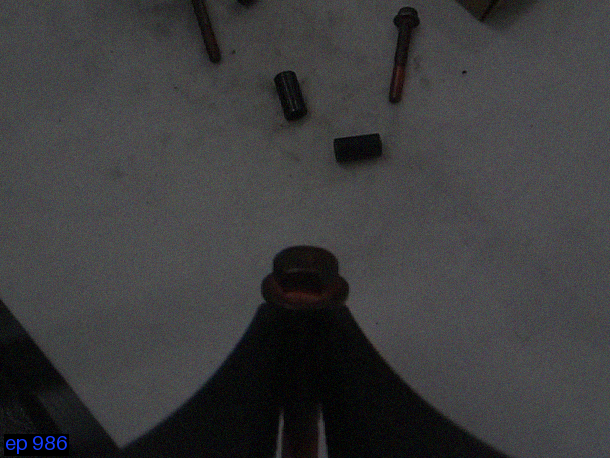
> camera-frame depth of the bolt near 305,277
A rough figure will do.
about 11 centimetres
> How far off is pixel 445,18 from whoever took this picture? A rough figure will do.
about 38 centimetres
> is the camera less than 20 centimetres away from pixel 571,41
no
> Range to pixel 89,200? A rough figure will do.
about 36 centimetres
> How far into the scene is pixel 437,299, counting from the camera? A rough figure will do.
about 33 centimetres
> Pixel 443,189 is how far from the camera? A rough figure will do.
about 35 centimetres
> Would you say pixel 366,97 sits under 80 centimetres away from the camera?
yes
